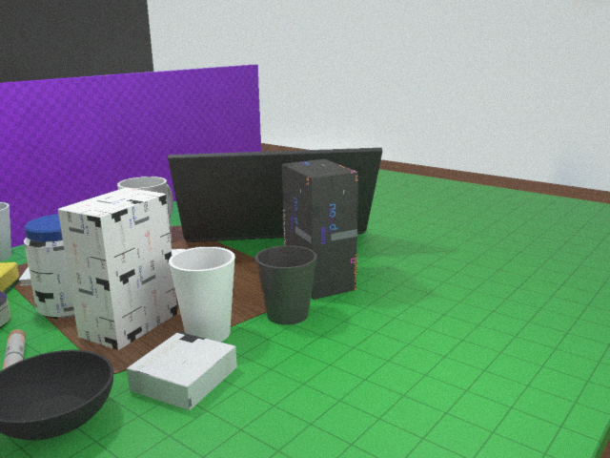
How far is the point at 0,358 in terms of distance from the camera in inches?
25.88

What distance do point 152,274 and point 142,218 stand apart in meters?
0.073

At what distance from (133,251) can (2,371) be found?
18.2 cm

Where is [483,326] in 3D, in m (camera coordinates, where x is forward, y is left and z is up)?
(0.709, -0.220, -0.120)

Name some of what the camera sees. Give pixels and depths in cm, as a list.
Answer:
- box (182, 369): 57.9 cm

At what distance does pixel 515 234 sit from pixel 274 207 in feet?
1.417

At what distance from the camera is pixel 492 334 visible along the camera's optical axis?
0.691 m

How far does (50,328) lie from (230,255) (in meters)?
0.251

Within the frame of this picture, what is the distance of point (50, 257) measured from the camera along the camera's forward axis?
0.711 meters

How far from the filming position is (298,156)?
0.869m

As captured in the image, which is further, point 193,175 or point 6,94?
point 6,94

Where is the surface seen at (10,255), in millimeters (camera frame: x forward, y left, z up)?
(961, 491, -44)

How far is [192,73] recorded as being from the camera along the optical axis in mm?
1529

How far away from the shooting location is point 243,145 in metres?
1.730

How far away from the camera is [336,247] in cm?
77.6

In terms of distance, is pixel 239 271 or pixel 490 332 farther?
pixel 239 271

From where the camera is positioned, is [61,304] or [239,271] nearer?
[61,304]

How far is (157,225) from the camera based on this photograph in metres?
0.694
